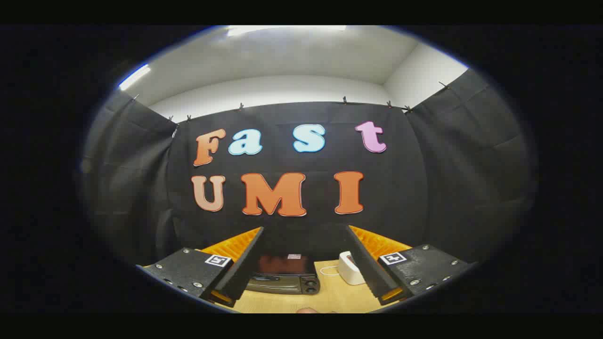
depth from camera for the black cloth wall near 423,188 76 cm.
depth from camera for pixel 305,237 74 cm.
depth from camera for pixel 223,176 80 cm.
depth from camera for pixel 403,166 78 cm.
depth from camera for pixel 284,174 79 cm.
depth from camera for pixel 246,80 129 cm.
